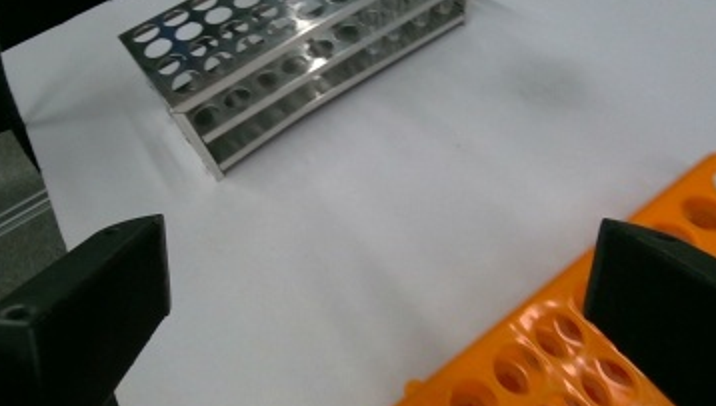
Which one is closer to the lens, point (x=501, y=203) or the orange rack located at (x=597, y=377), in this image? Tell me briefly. The orange rack located at (x=597, y=377), it seems.
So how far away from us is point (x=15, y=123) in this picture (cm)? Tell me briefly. I'd estimate 36.2 cm.
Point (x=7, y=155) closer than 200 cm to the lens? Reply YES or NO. YES
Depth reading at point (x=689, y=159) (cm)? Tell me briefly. 27.1 cm from the camera.
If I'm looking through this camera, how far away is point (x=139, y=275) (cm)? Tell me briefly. I'd say 7.9 cm.
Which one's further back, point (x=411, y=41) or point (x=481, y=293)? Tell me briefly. Point (x=411, y=41) is farther.
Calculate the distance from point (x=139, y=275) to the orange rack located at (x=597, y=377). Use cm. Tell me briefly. 16.8 cm or so.
